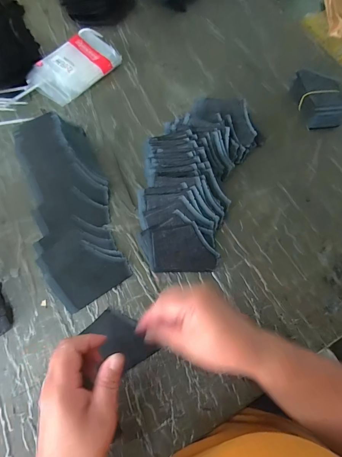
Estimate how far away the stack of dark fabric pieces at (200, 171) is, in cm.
45.8
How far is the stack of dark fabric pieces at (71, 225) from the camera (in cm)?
42.8
